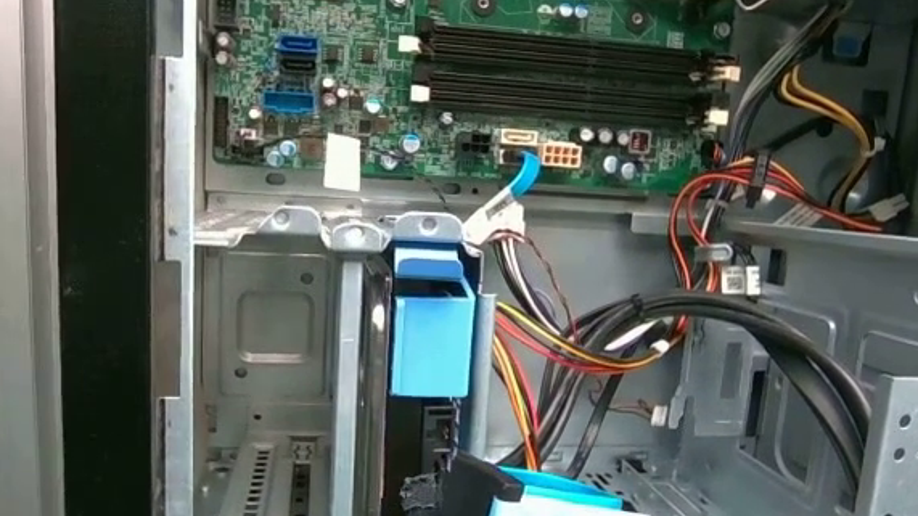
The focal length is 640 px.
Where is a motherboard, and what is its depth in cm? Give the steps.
Pixel: (449, 24)
Opposite edges: (214, 36), (729, 36)
Span in pixels = 729 - 214 = 515 px
Actual span ≈ 24.4 cm
Depth = focal length · actual span / span in pixels = 640 · 24.4 / 515 = 30.3 cm
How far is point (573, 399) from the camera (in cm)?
27.7
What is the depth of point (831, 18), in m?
0.302
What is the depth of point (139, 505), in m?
0.145
